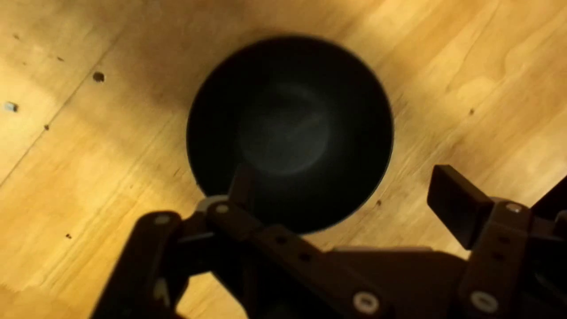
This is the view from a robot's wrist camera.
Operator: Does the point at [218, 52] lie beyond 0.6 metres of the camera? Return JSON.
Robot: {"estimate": false}
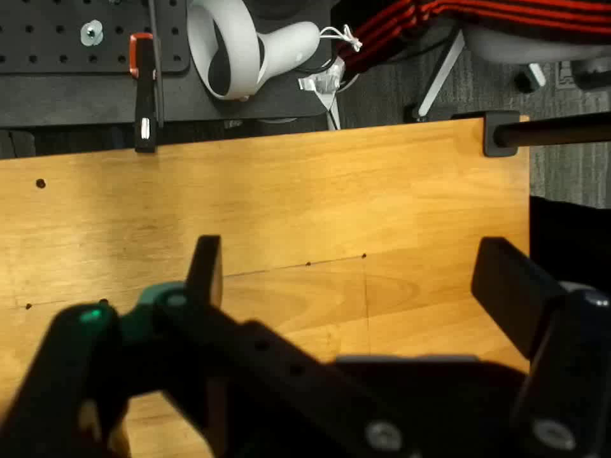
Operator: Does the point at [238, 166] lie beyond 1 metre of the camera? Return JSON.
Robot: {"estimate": false}
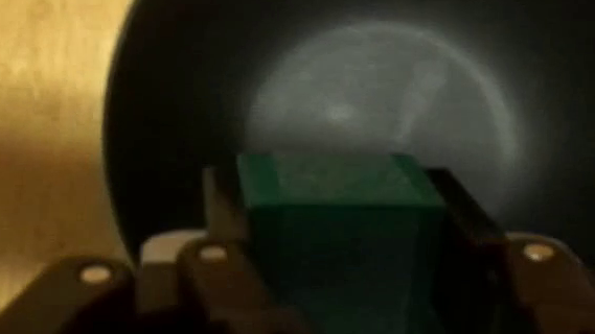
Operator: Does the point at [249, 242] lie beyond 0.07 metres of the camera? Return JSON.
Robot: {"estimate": true}
